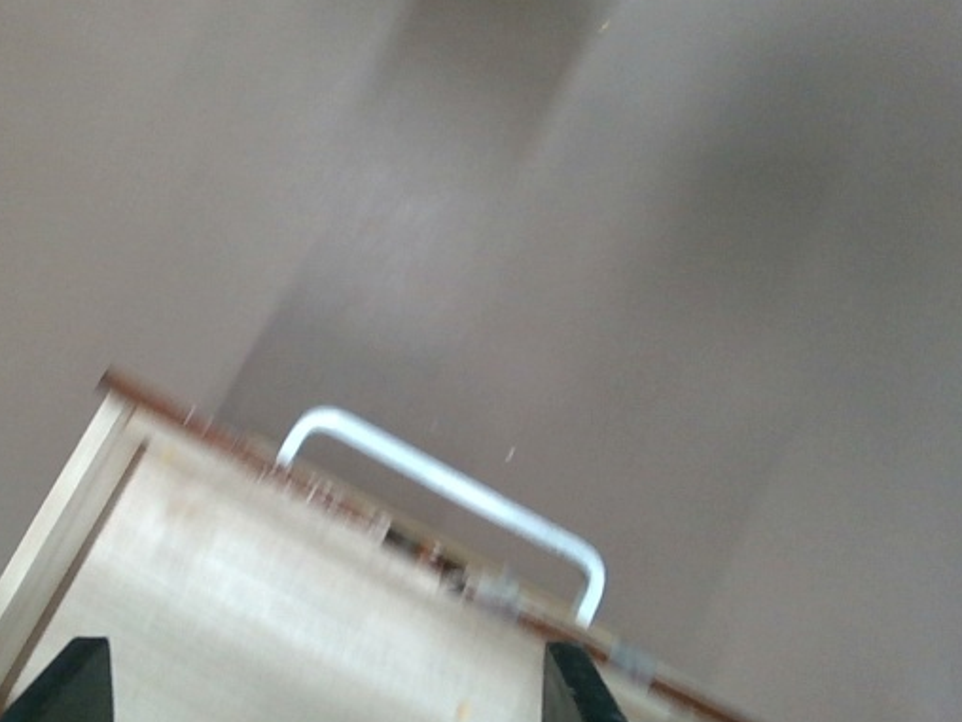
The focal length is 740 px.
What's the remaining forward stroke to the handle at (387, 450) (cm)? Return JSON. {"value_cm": 33.7}
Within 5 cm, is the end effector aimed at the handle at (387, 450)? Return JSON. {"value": true}
